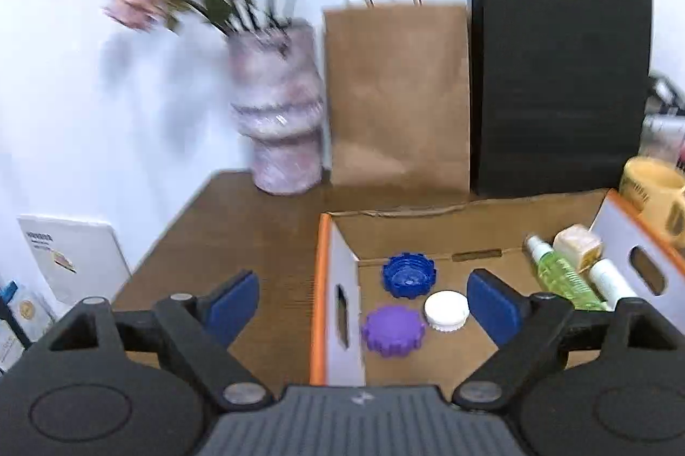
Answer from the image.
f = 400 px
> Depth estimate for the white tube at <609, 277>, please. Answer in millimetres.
~344 millimetres.
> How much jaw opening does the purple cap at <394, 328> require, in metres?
~0.055 metres.
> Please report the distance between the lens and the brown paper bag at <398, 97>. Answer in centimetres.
~55.6 centimetres.
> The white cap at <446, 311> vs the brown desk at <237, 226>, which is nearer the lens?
The white cap.
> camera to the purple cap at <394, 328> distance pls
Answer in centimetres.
~32.7 centimetres.
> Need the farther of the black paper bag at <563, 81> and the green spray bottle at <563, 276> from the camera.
The black paper bag.
